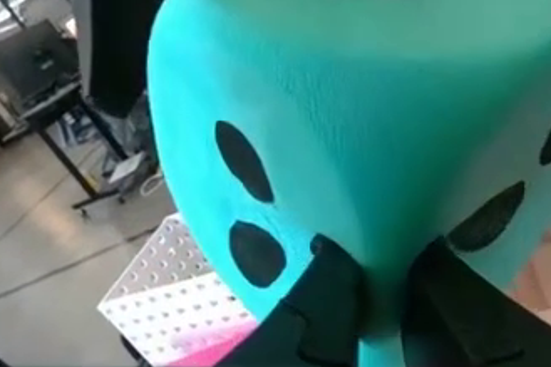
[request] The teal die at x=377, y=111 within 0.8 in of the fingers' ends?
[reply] Nope.
